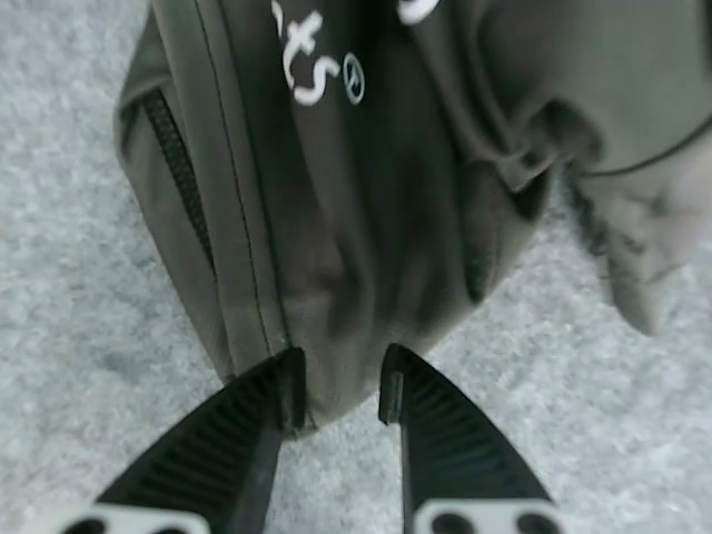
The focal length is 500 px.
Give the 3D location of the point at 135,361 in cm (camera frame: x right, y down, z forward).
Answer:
(-6.2, 2.9, 14.6)

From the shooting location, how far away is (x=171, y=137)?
134mm

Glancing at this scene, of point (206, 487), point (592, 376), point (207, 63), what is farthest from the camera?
point (592, 376)

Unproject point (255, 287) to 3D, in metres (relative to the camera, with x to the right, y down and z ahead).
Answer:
(-0.025, 0.007, 0.133)

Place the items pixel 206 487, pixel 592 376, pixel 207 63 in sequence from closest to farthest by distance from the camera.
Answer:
pixel 206 487
pixel 207 63
pixel 592 376

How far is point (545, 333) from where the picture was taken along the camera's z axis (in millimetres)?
157

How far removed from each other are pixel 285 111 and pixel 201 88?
21 mm

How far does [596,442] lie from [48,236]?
0.575 ft

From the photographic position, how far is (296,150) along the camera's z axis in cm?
13.2

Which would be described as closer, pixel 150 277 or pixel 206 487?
pixel 206 487

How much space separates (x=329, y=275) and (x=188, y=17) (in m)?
0.073

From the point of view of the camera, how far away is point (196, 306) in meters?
0.145

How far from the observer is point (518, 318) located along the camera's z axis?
0.156m

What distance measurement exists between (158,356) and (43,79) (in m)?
0.082

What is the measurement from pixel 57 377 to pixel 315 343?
7.5 cm

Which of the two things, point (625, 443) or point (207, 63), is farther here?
point (625, 443)

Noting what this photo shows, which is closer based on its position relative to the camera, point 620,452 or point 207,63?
point 207,63

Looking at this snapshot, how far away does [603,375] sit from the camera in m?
0.160

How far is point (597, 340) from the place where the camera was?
159mm

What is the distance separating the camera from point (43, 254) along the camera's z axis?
141 millimetres

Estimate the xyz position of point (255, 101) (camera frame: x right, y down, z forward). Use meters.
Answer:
(-0.024, -0.041, 0.129)

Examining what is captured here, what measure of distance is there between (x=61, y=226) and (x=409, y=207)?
96 mm

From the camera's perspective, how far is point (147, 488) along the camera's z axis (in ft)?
0.261
